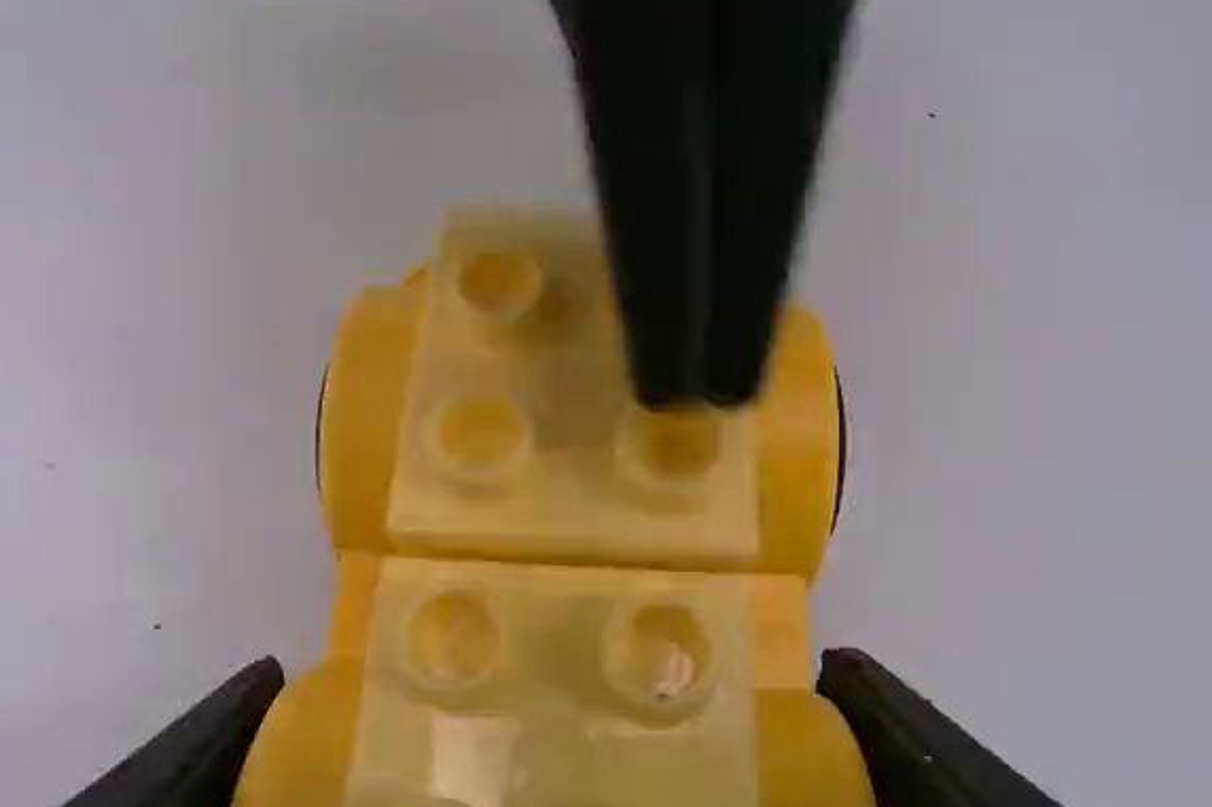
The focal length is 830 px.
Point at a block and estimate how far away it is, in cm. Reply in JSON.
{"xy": [530, 460], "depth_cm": 7.5}
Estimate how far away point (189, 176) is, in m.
0.147
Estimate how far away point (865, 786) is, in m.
0.066
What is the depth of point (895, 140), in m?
0.148
